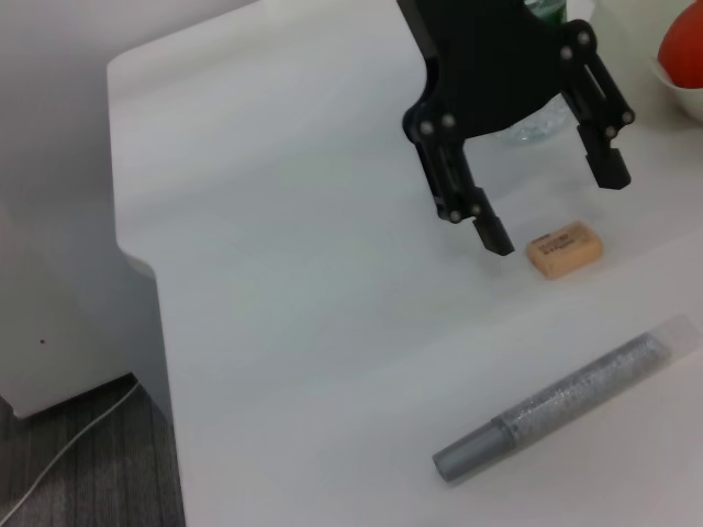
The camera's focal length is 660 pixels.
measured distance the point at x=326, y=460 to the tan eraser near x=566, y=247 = 16 cm
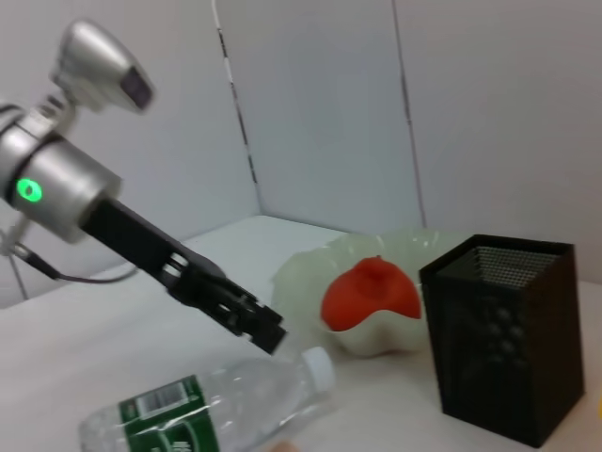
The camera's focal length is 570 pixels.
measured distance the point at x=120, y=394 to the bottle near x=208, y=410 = 17 cm
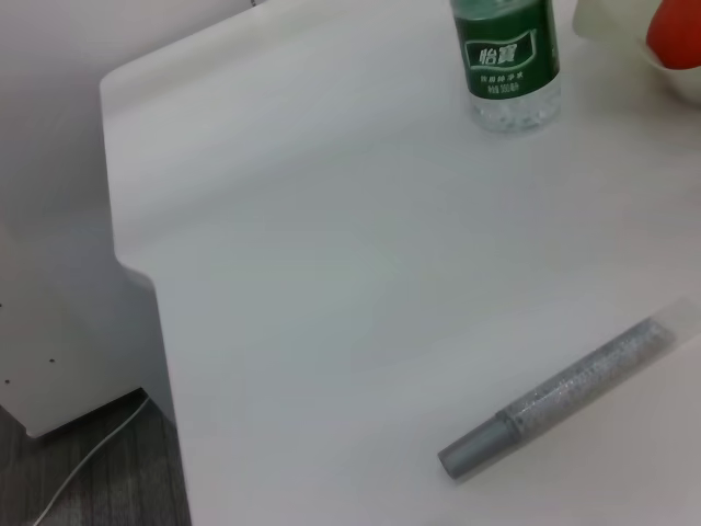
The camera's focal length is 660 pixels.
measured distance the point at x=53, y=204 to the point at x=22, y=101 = 14 cm
